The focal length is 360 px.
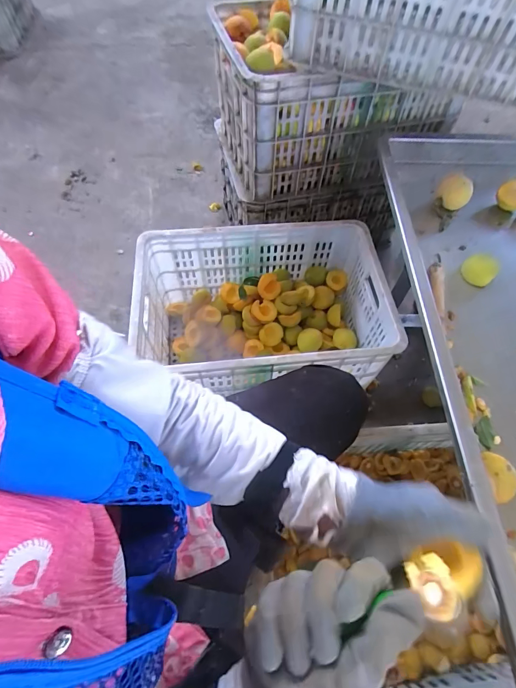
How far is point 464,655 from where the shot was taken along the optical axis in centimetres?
53.7

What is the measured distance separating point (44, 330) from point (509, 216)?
2.624 feet

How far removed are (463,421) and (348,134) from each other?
65.8 cm

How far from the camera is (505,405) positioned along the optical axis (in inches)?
19.65

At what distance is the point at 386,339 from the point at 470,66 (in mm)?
485

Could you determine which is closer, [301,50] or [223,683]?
[223,683]

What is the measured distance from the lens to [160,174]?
130.3 cm

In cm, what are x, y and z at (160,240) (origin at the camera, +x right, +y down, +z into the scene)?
(-22.4, -23.9, 82.5)

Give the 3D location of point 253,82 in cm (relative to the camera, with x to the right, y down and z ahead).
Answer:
(-0.8, -49.6, 67.0)

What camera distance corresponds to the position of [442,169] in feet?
2.528

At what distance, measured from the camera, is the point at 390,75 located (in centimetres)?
62.2

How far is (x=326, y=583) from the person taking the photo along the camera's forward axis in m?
0.256

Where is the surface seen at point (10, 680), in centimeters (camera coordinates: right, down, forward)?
(-10.3, 13.9, 15.2)

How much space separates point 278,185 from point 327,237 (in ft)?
0.574

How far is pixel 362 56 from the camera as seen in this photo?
0.592 meters

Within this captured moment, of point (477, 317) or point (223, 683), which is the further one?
point (477, 317)

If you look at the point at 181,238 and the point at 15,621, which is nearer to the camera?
the point at 15,621

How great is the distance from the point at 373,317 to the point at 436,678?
610 millimetres

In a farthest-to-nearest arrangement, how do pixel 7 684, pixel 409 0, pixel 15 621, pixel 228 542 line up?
pixel 409 0 > pixel 228 542 > pixel 15 621 > pixel 7 684

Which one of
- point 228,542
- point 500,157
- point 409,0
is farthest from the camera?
point 500,157

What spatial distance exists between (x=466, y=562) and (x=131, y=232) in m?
1.186

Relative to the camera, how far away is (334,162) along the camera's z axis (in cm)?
84.2

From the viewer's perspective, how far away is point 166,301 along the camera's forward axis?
100.6cm
